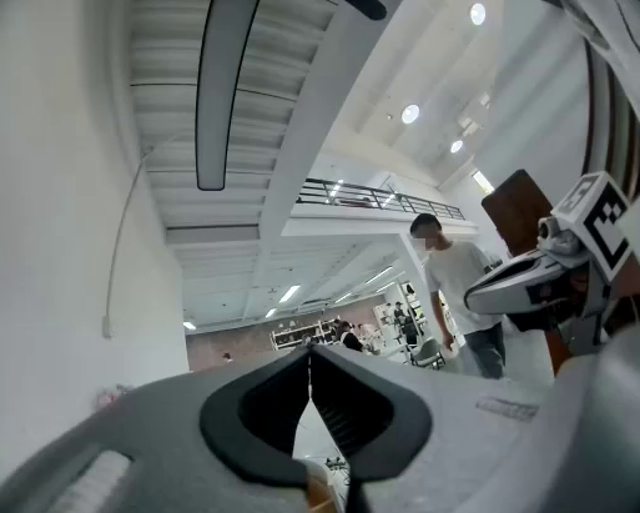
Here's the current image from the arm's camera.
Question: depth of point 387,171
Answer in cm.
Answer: 534.1cm.

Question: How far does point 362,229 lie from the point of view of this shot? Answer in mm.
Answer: 3045mm.

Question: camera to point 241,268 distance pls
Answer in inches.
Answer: 128.7in.

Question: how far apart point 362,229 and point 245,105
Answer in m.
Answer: 2.410m.

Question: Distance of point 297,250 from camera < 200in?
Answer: Yes.

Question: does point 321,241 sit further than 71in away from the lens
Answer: Yes.

